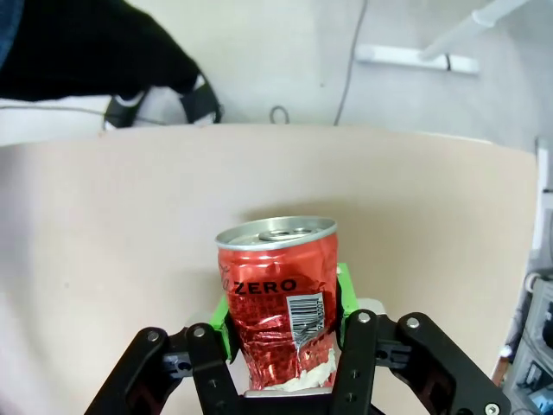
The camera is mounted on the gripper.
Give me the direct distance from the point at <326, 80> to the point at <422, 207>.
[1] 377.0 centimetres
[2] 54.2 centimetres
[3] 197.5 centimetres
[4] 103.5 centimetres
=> [4]
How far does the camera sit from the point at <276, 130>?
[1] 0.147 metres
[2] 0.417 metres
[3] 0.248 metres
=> [1]
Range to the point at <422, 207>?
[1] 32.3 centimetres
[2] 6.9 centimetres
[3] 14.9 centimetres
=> [3]
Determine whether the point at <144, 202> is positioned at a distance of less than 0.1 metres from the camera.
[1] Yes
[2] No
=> [2]
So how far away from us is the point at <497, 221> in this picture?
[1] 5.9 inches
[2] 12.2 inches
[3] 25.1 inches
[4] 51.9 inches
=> [1]
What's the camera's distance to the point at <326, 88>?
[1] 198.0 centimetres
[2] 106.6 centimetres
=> [2]
